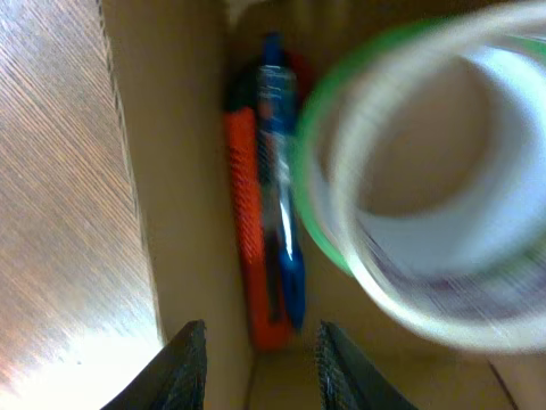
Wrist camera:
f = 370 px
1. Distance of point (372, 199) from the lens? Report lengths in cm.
17.5
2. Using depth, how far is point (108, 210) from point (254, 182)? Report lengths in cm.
8.8
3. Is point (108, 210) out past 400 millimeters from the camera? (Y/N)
N
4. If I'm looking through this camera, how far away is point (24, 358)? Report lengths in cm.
25.2
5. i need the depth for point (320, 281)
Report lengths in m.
0.195
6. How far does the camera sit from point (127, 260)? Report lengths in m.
0.207
